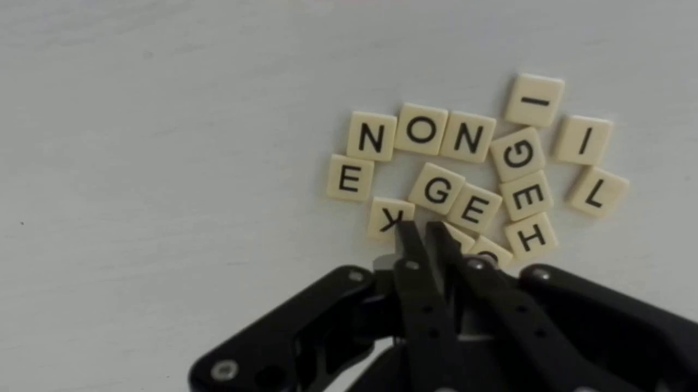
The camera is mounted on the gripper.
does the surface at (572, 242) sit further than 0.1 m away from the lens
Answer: yes
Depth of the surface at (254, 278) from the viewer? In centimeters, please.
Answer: 19.4 cm
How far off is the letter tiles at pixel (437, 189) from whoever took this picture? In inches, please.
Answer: 6.8 in
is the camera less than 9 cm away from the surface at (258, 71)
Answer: no
